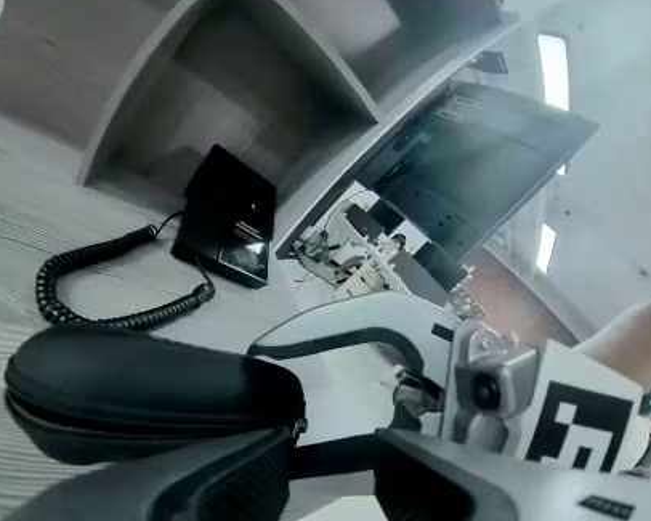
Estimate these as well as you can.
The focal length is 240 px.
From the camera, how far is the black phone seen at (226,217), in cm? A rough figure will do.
30 cm
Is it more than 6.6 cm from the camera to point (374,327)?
Yes
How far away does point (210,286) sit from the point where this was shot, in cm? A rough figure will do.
24 cm
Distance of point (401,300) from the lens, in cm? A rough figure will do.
12 cm
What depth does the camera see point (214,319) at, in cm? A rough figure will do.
21 cm
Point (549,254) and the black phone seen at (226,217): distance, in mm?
4282 mm
